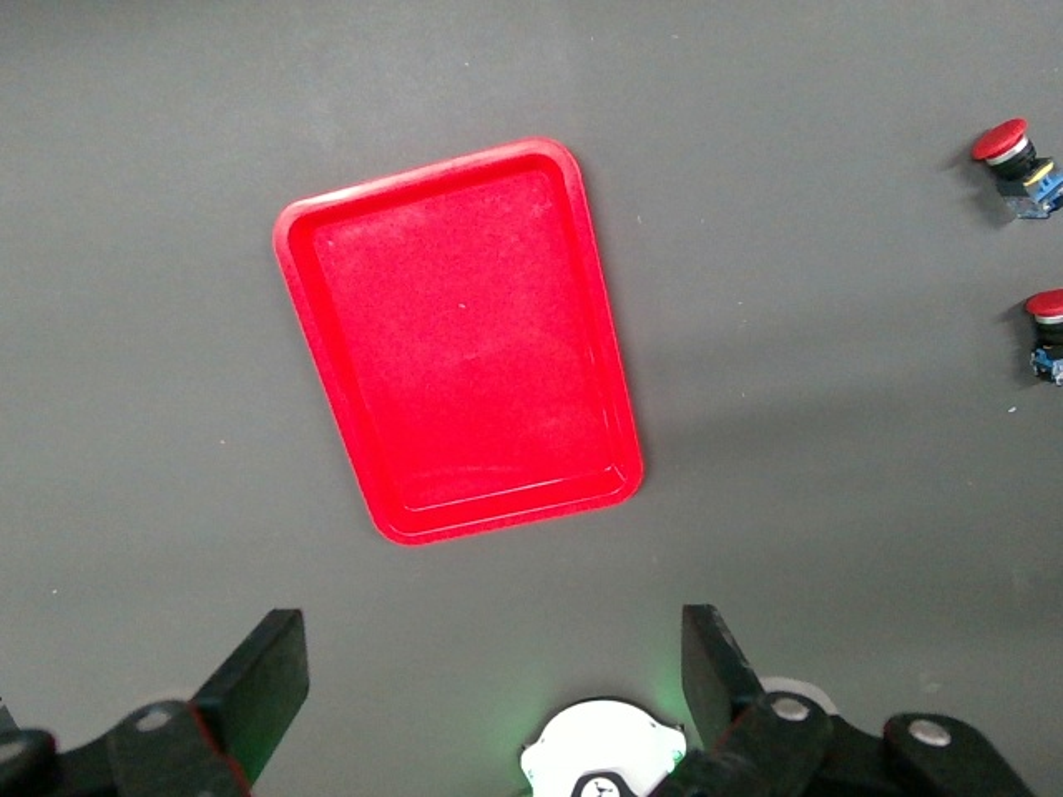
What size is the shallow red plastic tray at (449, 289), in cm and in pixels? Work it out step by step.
True span: about 32.9 cm
Edges: (416, 170), (510, 523)
Span in the image = sqrt((510 - 416)^2 + (523 - 170)^2) = 365 px
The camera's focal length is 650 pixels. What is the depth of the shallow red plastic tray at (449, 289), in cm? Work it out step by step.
Depth = focal length * true span / span in the image = 650 * 32.9 / 365 = 58.6 cm
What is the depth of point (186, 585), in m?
0.687
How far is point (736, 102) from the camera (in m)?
0.522
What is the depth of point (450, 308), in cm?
58.1
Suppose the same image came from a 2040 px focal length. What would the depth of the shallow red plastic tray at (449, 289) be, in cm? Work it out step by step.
Depth = focal length * true span / span in the image = 2040 * 32.9 / 365 = 183.9 cm
